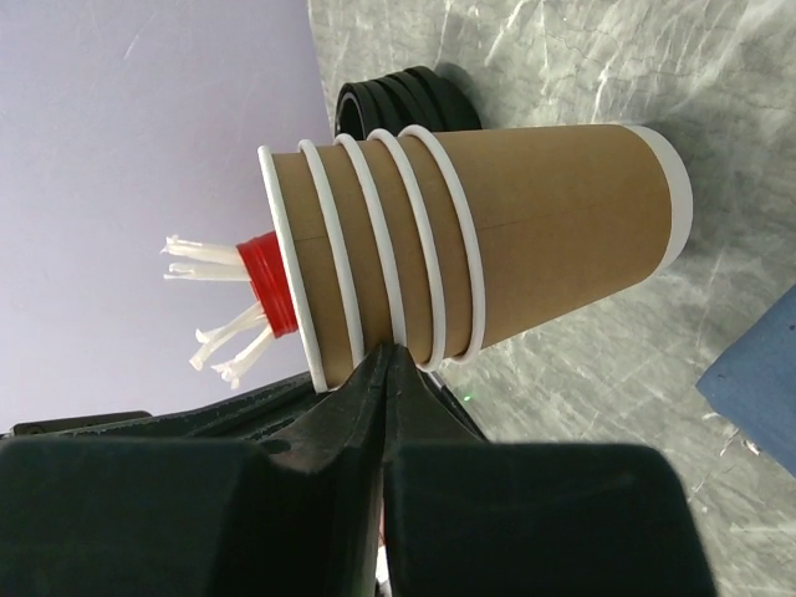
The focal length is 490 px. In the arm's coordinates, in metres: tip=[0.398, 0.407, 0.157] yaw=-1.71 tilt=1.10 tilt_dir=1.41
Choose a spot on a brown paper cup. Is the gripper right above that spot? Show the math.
Brown paper cup: at (581, 208)
Where the gripper would land: (524, 300)
Offset right in the picture ≈ -0.010 m, ignoring height (the point only appears right of the landing spot because of the viewpoint)
Offset up in the picture ≈ 0.023 m
Picture right, in the arm's axes = (cos(yaw), sin(yaw)) = (cos(-1.71), sin(-1.71)) = (-0.139, -0.990)
Picture up, in the arm's axes = (-sin(yaw), cos(yaw)) = (0.990, -0.139)
Move = offset right · picture right + offset up · picture up = -0.010 · (-0.139, -0.990) + 0.023 · (0.990, -0.139) = (0.024, 0.007) m
Goal = tip + move = (0.398, 0.407) + (0.024, 0.007) = (0.422, 0.414) m
Distance to move = √(0.024² + 0.007²) = 0.025 m
Lined up (within 0.02 m)? 0.025 ≥ 0.02, so no
